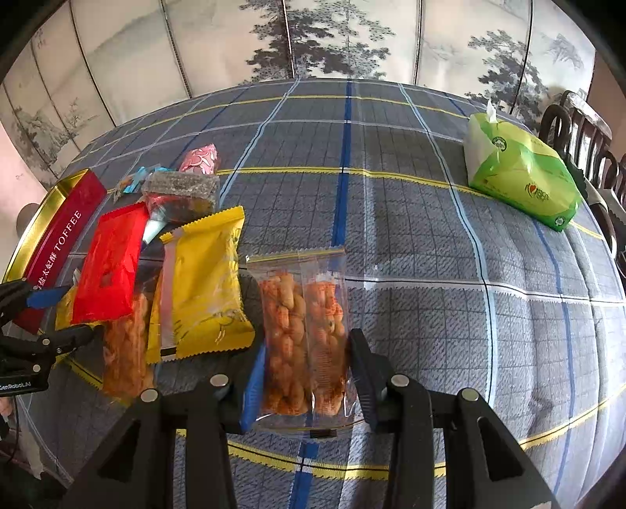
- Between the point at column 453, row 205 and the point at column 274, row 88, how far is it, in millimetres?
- 394 millimetres
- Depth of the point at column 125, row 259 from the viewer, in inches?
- Its depth is about 5.0 inches.
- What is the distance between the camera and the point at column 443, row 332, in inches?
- Its depth is about 4.6 inches.
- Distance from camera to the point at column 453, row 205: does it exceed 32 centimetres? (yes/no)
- No
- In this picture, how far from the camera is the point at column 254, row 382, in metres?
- Roughly 0.081 metres from the viewpoint.
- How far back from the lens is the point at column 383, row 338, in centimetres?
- Depth: 12.2 centimetres.
